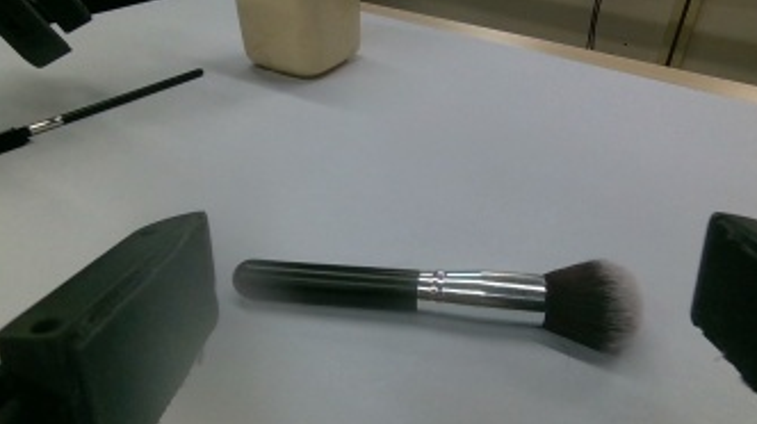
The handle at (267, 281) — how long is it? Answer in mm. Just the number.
77

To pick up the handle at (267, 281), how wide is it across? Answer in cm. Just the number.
1.6

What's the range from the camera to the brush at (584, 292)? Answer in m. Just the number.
0.188

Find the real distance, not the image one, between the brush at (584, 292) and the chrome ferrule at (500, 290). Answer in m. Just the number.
0.032

